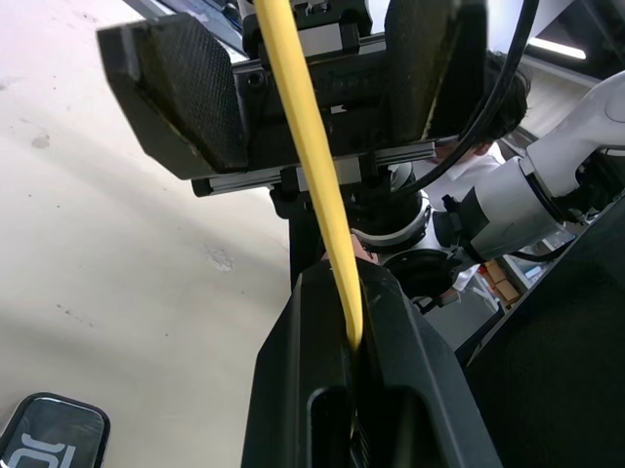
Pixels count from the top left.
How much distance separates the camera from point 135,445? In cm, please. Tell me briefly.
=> The depth at point 135,445 is 15.5 cm.
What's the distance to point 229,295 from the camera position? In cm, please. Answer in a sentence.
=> Relative to the camera, point 229,295 sits at a depth of 25.2 cm.
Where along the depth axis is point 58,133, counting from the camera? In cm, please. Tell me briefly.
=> Point 58,133 sits 24.5 cm from the camera.
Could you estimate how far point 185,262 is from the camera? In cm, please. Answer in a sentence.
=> Relative to the camera, point 185,262 sits at a depth of 24.5 cm.
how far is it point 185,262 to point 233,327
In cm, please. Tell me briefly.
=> distance from point 185,262 to point 233,327 is roughly 5.2 cm
